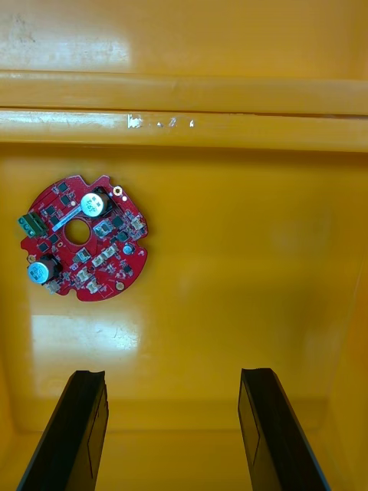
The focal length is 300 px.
the circuit board located at (111, 256) width across: 84 mm
the circuit board located at (111, 256) depth estimate: 216 mm
camera-to-yellow bin located at (247, 159) distance: 209 mm
